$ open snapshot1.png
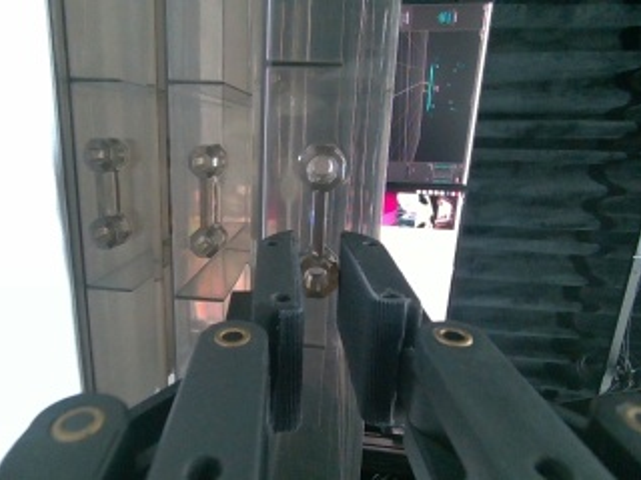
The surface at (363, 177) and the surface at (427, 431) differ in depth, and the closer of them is the surface at (427, 431).
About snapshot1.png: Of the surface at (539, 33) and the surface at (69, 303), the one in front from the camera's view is the surface at (69, 303).
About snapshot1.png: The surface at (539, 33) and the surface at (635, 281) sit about 1.23 meters from each other.
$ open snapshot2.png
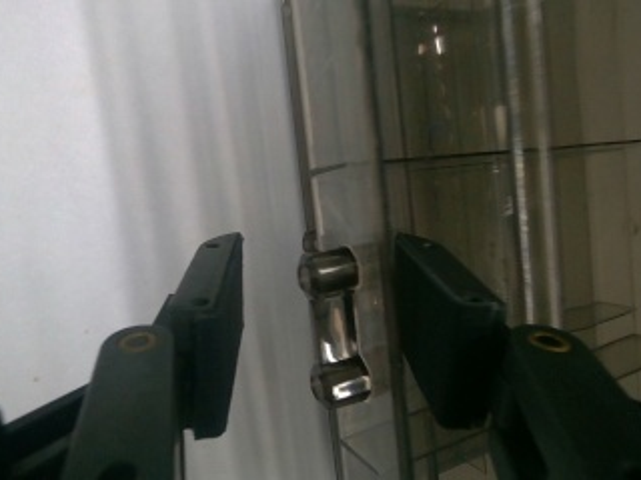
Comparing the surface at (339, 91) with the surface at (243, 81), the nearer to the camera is the surface at (339, 91).
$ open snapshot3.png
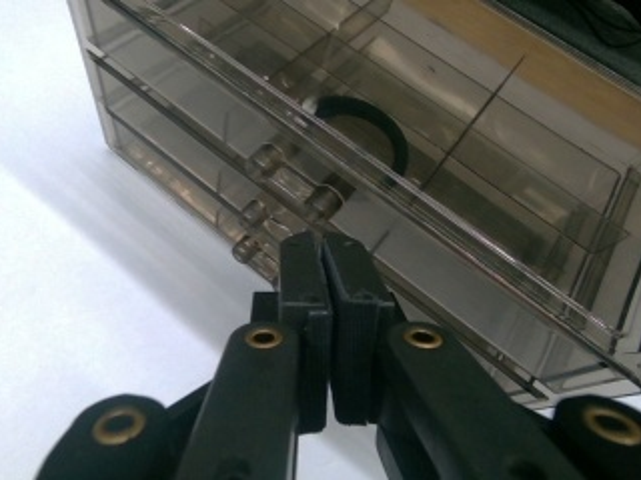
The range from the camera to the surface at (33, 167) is 0.22 meters.
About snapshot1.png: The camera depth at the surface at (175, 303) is 0.14 meters.
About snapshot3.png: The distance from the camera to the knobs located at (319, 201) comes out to 0.16 meters.
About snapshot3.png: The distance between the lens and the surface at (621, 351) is 0.13 meters.
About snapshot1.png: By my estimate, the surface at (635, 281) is 2.18 meters from the camera.
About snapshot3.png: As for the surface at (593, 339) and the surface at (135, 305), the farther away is the surface at (135, 305).
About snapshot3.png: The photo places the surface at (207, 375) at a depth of 0.19 meters.
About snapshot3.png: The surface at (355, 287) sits 0.08 meters from the camera.
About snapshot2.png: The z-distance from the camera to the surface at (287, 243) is 0.19 meters.
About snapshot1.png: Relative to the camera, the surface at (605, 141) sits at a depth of 2.04 meters.
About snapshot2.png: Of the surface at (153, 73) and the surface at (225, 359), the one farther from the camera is the surface at (153, 73).
